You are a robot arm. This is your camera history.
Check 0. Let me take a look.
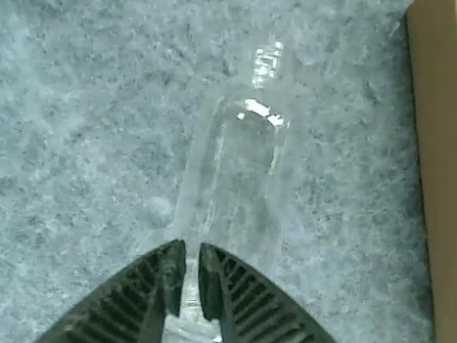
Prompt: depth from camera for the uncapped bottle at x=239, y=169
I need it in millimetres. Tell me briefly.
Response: Depth: 197mm.

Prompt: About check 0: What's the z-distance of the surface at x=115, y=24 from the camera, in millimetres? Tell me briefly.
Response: 193mm or so.

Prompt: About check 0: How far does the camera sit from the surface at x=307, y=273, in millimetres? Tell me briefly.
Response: The camera is 199mm from the surface at x=307, y=273.

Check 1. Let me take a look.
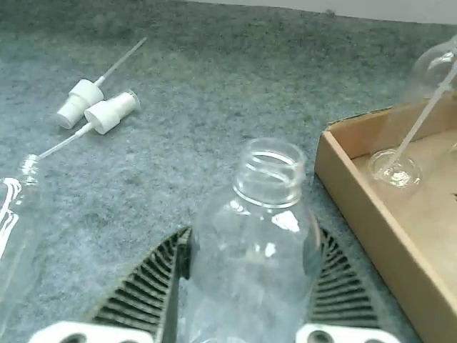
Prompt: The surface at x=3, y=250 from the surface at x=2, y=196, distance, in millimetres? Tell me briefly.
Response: About 46mm apart.

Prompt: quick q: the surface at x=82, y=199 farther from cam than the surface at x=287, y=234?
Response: Yes.

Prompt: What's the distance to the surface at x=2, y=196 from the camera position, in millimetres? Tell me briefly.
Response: Around 231mm.

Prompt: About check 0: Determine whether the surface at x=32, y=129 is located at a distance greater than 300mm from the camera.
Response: No.

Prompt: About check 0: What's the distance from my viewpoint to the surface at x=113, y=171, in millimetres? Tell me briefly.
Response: About 192mm.

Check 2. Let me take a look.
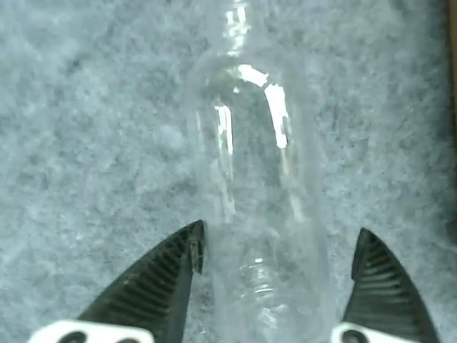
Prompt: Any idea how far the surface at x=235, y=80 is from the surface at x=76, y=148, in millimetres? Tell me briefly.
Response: Close to 67mm.

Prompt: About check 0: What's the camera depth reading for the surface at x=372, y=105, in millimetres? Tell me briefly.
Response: It's about 202mm away.

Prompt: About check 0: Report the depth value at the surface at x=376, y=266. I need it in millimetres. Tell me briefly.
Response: The surface at x=376, y=266 sits about 202mm away.

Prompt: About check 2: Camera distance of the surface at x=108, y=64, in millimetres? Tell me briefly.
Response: 123mm, roughly.

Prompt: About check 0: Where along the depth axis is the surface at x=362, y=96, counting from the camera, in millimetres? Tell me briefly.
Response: It's roughly 202mm from the lens.

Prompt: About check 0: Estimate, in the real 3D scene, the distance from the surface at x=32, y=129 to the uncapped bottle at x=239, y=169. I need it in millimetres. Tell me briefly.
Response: My estimate is 87mm.

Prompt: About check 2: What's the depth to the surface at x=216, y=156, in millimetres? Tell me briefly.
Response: It's roughly 129mm from the lens.

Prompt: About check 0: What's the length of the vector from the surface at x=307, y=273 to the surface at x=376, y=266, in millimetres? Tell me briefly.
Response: About 31mm.

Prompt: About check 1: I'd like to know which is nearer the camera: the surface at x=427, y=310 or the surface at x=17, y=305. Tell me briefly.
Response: The surface at x=427, y=310, it seems.

